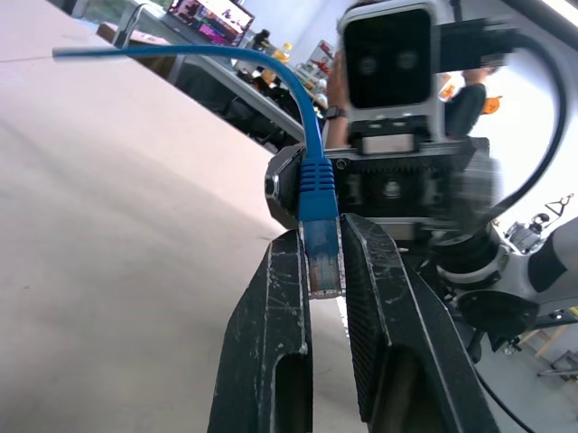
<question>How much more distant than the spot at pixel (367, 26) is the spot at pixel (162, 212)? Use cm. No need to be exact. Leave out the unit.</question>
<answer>13</answer>
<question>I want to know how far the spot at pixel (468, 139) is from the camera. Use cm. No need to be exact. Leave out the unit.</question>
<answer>14</answer>
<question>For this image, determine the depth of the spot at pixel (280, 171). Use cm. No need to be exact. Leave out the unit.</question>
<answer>12</answer>
